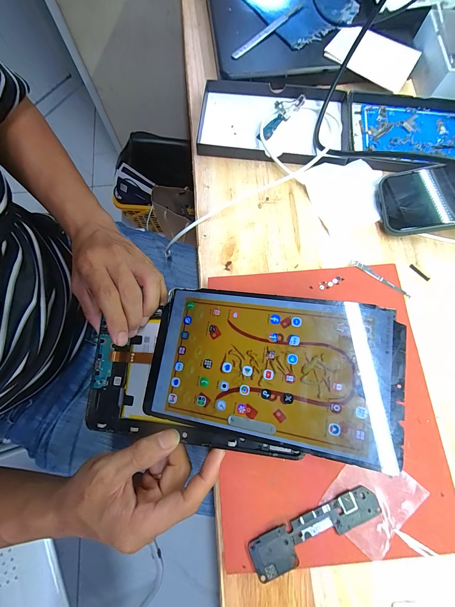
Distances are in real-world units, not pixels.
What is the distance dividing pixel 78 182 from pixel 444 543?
50.8 centimetres

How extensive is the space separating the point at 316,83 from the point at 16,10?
5.238ft

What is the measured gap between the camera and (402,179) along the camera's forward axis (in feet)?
0.930

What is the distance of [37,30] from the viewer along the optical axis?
116.1cm

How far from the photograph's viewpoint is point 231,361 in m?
0.228

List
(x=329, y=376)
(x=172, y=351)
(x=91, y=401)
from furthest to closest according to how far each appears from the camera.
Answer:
(x=91, y=401) > (x=172, y=351) > (x=329, y=376)

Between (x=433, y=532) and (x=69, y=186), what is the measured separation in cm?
49.2

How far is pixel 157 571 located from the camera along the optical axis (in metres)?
0.797

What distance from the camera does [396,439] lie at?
18.6 cm

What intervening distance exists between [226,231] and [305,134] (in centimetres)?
15.1

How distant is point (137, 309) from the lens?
0.803ft

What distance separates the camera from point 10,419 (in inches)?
14.50

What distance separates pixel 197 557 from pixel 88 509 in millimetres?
907

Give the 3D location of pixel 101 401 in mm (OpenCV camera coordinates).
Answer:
(-128, 100, 266)

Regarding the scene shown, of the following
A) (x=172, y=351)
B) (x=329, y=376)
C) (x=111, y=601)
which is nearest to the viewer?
(x=329, y=376)

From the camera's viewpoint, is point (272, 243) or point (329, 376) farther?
point (272, 243)

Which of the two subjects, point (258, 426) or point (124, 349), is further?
point (124, 349)

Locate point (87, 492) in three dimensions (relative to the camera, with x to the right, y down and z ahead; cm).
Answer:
(-10.9, 14.7, 20.3)

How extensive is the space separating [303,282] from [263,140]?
185 millimetres

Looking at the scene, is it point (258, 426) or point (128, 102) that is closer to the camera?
point (258, 426)

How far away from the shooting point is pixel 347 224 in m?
0.297

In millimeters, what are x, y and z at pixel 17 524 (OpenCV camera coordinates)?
(-178, 187, 222)

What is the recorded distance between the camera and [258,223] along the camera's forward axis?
29.4 centimetres
